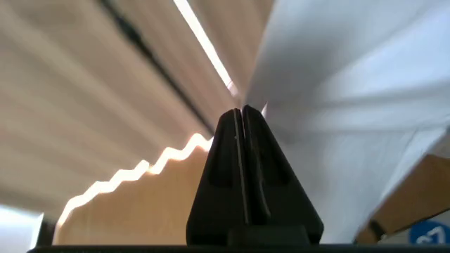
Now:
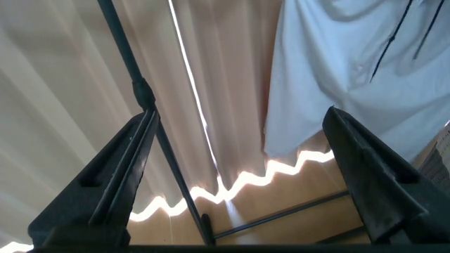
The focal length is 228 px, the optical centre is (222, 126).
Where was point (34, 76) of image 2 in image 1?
[49, 43]
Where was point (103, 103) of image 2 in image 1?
[113, 55]
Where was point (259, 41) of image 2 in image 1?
out of view
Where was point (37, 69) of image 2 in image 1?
[49, 35]
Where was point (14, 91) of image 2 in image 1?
[41, 61]
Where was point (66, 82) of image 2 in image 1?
[76, 42]
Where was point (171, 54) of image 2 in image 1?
out of view
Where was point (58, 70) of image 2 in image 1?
[65, 32]
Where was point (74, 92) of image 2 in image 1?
[86, 50]
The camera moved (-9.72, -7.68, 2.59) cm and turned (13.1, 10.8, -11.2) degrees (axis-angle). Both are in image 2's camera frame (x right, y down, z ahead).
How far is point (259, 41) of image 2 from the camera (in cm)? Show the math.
In image 1: out of view, so can't triangulate
Estimated depth ≈ 68.7 cm
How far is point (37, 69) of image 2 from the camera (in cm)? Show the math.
In image 1: (49, 35)
Lens distortion: small
Corrected for the turn = (49, 35) rotated by (-13.1, -10.8, 11.2) degrees = (9, 43)
Parallax in x = 9 - 37 = -28 px
Pixels from centre = 9 - 222 = -213 px
Depth = (focal length · move right - pixels from centre · move ahead) / parallax = (228 · (-9.72) - (-213) · 2.59) / (-28) = (-2216.16 - (-551.67)) / (-28) = -1664.49 / (-28) = 59.4 cm
